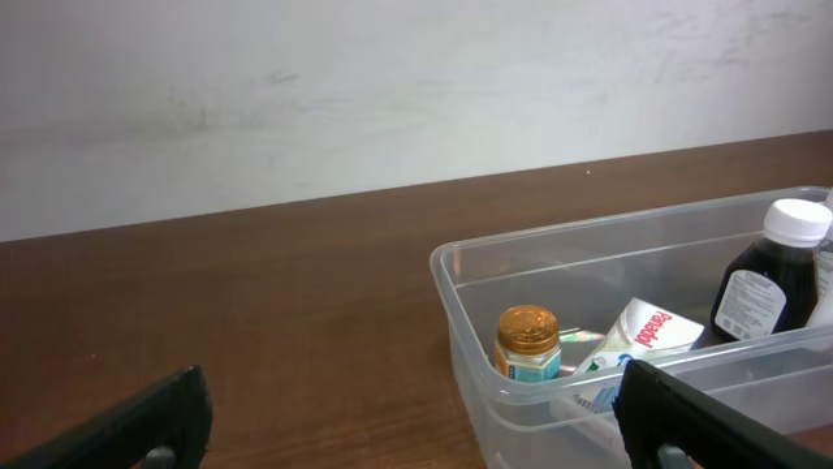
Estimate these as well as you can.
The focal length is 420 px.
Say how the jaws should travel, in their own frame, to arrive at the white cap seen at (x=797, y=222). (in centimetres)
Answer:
Right 24 centimetres, down 4 centimetres, forward 17 centimetres
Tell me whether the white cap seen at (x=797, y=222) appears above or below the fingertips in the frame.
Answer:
Above
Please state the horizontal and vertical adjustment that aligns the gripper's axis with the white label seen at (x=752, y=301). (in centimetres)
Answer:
Right 24 centimetres, down 10 centimetres
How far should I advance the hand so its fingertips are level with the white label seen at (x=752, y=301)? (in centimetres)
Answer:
About 18 centimetres
